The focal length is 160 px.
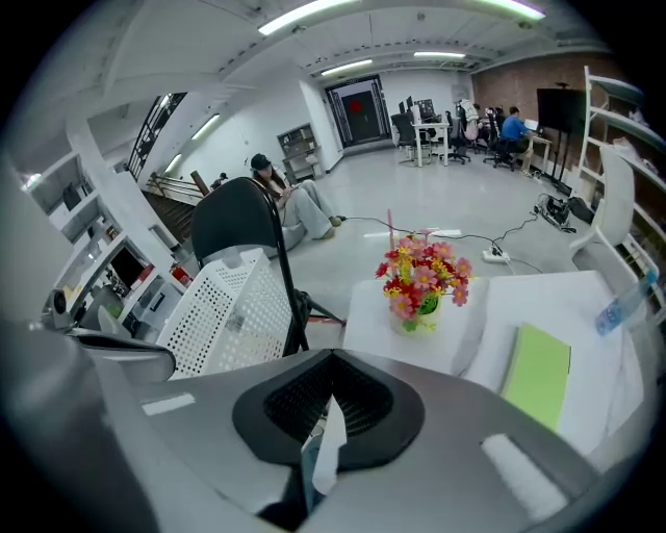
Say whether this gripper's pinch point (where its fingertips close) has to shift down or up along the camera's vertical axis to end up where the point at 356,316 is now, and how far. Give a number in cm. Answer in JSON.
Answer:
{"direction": "down", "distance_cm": 5.9}

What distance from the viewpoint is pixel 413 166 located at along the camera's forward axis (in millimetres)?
2403

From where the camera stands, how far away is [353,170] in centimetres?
310.7

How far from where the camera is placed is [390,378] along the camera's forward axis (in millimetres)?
70

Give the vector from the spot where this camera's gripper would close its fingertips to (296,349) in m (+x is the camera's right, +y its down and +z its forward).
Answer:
(-0.101, 0.171, 0.313)

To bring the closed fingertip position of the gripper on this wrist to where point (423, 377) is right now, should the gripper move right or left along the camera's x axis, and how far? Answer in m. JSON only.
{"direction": "right", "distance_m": 0.057}

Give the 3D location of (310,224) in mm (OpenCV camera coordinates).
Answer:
(-203, -417, 1350)

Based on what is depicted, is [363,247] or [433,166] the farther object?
[433,166]

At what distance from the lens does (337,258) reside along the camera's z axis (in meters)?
1.22

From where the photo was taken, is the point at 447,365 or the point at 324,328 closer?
the point at 447,365

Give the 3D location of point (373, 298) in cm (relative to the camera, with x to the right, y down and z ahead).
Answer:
(10.2, 6.9, 39.6)

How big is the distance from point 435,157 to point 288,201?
339.8 centimetres

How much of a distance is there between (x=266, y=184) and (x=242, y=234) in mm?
1308

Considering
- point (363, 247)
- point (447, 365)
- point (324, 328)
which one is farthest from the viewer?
point (363, 247)

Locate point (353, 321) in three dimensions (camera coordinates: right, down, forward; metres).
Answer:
(0.048, 0.121, 0.370)

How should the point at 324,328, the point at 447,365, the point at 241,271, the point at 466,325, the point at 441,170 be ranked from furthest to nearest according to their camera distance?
the point at 441,170 > the point at 324,328 > the point at 241,271 > the point at 466,325 > the point at 447,365

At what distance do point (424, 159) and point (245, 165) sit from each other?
14.527ft

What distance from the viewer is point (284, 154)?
3.22m

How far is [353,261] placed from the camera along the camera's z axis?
3.768 ft

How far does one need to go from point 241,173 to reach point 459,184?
502.9cm

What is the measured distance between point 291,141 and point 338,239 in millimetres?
3358

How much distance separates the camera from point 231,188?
351 mm

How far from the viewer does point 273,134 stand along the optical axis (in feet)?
9.64

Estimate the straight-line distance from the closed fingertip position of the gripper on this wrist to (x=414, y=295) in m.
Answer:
0.15

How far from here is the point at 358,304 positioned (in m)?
0.40

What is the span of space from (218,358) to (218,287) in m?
0.33
